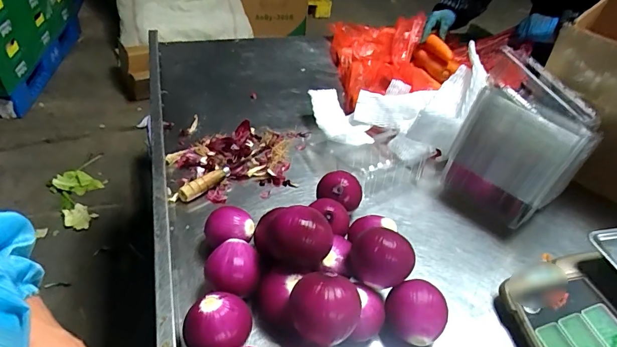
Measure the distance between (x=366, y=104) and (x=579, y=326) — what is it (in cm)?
52.1

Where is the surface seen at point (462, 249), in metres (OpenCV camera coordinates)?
(0.251, 0.125, 0.641)

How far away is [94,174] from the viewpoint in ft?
5.681

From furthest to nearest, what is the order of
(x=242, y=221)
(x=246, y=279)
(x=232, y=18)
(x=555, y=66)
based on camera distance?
(x=232, y=18)
(x=555, y=66)
(x=242, y=221)
(x=246, y=279)

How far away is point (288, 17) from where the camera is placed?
105.68 inches

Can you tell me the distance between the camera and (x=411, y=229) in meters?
0.661

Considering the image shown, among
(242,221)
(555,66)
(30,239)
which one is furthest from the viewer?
(555,66)

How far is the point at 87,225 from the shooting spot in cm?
155.0

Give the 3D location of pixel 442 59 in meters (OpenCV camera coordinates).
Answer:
(0.364, -0.310, 1.071)

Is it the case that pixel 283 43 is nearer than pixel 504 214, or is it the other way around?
pixel 504 214

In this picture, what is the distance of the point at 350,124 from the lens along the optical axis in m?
0.817

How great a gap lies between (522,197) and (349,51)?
0.646 m

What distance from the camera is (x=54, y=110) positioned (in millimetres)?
2036

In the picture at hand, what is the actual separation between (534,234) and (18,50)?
2.261 meters

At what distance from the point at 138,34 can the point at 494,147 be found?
2207mm

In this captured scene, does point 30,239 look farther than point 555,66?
No

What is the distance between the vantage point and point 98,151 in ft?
6.034

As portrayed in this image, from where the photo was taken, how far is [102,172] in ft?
5.725

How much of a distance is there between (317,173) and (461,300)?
13.12 inches

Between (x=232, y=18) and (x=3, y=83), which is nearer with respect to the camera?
(x=3, y=83)

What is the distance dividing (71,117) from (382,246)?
6.730ft

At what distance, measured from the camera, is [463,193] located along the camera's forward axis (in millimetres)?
711

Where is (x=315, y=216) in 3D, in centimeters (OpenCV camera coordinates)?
(0.9, 5.5, 49.8)
